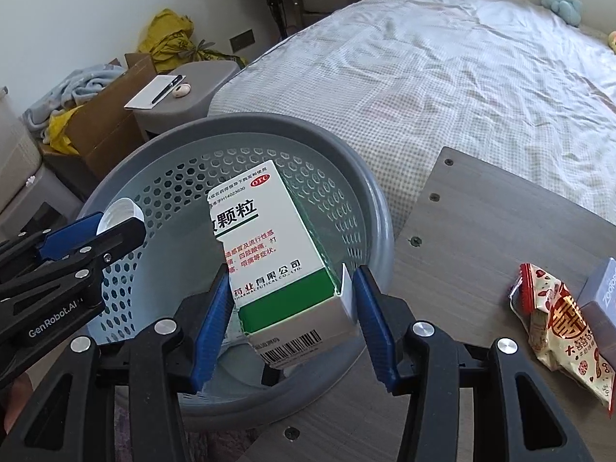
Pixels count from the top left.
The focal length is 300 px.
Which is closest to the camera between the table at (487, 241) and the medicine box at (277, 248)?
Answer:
medicine box
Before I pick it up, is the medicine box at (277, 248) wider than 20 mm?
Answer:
Yes
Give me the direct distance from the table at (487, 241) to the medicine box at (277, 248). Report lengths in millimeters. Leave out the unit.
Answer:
157
